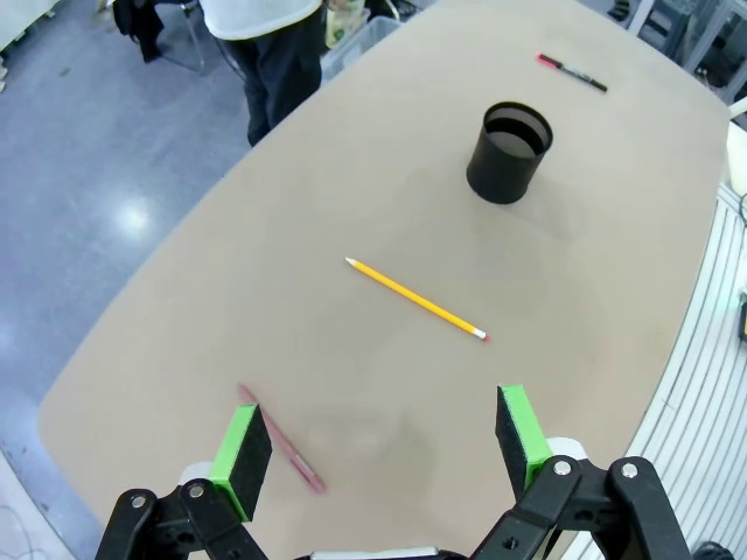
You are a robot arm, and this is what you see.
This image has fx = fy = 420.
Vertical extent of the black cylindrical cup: 98 mm.
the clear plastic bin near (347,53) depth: 1707 mm.
